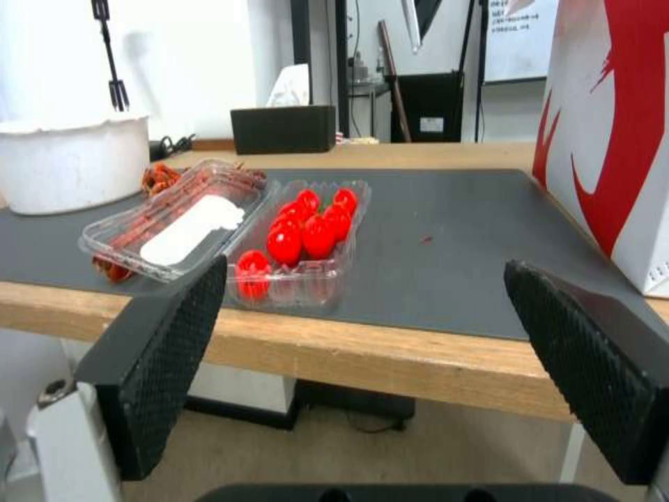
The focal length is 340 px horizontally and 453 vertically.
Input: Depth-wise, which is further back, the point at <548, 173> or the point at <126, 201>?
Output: The point at <126, 201>
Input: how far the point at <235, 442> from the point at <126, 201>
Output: Approximately 0.84 m
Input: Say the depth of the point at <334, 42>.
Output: Approximately 1.39 m
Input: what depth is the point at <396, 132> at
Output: Approximately 2.66 m
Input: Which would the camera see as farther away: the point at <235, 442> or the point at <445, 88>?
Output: The point at <445, 88>
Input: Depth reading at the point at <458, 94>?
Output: Approximately 2.45 m
